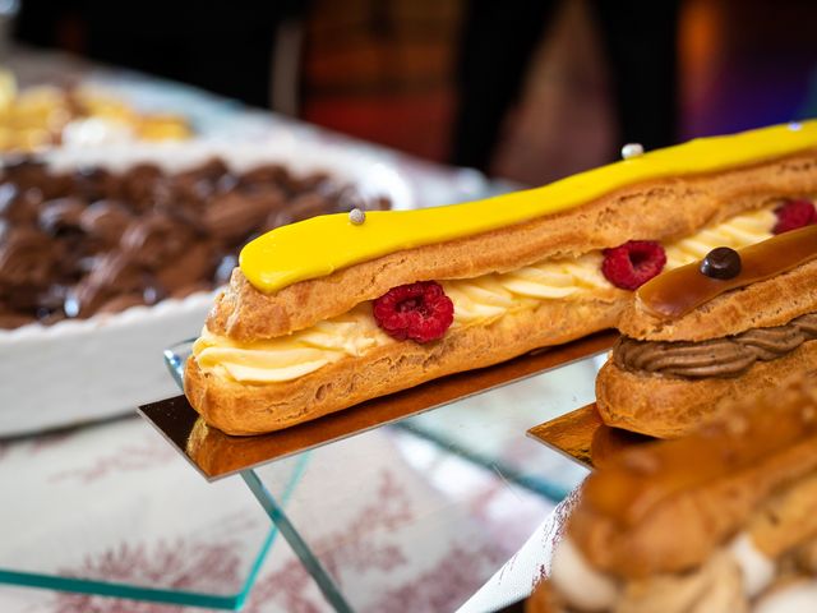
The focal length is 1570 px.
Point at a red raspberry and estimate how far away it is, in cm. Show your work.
Location: (415, 312)
Opposite edges: (373, 312), (453, 310)
Apparent size = √((453 - 373)² + (312 - 310)²) = 80 px
Real size ≈ 1.8 cm
Distance from the camera = focal length × real size / apparent size = 1570 × 1.8 / 80 = 35.3 cm
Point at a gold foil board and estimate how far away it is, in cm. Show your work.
Location: (354, 419)
Opposite edges: (178, 450), (610, 346)
Apparent size = √((610 - 178)² + (450 - 346)²) = 444 px
Real size ≈ 9.8 cm
Distance from the camera = focal length × real size / apparent size = 1570 × 9.8 / 444 = 34.7 cm
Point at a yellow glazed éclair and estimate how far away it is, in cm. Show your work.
Location: (464, 299)
Opposite edges: (208, 370), (775, 217)
Apparent size = √((775 - 208)² + (370 - 217)²) = 587 px
Real size ≈ 13.8 cm
Distance from the camera = focal length × real size / apparent size = 1570 × 13.8 / 587 = 36.9 cm
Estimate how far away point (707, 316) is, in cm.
31.6
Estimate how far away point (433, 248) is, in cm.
35.1
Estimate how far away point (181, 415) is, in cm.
35.0
